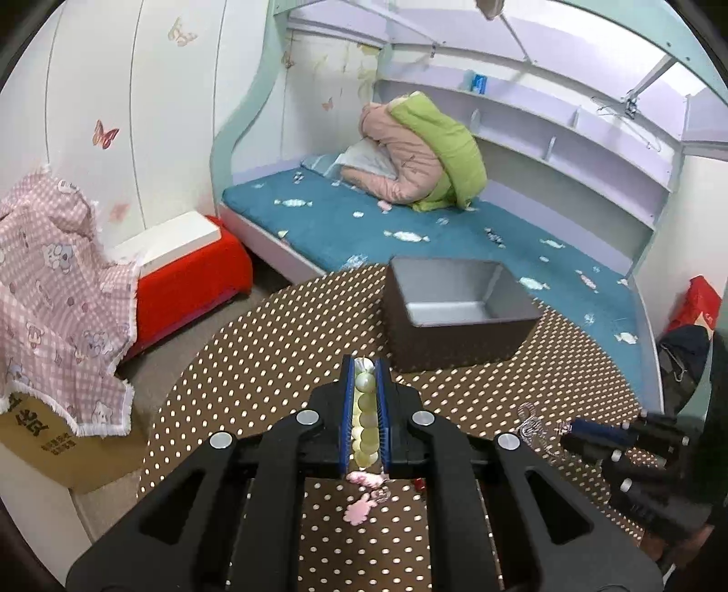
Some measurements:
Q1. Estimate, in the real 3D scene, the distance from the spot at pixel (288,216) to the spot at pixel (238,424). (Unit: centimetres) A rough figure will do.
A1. 97

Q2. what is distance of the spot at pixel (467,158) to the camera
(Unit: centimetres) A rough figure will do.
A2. 114

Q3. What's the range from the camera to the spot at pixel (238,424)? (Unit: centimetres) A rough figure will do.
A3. 19

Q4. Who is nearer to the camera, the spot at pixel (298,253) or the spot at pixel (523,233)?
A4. spot at pixel (298,253)

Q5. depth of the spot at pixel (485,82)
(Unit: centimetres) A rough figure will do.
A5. 112

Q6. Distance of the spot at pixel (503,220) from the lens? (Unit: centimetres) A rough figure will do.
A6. 133

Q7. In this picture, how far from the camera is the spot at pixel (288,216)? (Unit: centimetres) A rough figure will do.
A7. 105

